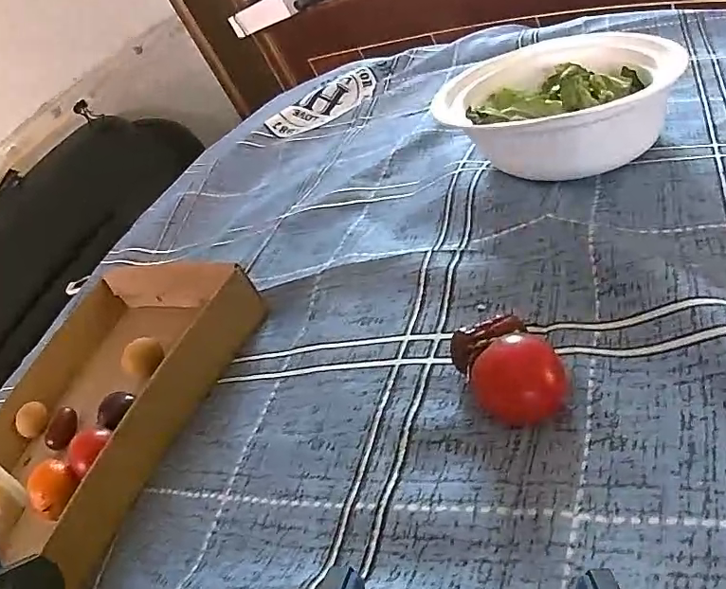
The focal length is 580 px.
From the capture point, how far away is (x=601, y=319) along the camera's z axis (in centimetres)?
22.3

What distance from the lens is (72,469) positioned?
0.947ft

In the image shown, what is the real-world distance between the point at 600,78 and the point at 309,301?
0.209 meters

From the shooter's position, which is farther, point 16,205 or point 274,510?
point 16,205

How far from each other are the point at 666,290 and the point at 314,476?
0.161 m

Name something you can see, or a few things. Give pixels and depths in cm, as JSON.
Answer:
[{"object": "red tomato", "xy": [518, 378], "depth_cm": 19.2}, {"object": "white bowl", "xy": [571, 129], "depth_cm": 27.0}, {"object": "small dark red fruit", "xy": [481, 341], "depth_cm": 22.1}, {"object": "cardboard tray", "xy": [166, 426], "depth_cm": 29.4}]

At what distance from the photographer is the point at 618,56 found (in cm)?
32.7

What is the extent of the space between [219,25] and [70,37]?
0.434 metres

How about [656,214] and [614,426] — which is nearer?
[614,426]

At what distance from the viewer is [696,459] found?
157 mm

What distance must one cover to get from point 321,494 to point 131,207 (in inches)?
48.25

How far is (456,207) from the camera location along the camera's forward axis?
1.087ft

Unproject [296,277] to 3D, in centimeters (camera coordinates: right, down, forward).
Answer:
(-4.1, -1.1, 35.8)

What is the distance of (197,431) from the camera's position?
0.294 metres

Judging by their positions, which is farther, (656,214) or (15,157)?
(15,157)

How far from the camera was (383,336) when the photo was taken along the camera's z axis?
276 millimetres

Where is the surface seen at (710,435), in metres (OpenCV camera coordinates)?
(0.112, 0.042, 0.161)

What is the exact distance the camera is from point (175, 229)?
1.766 ft
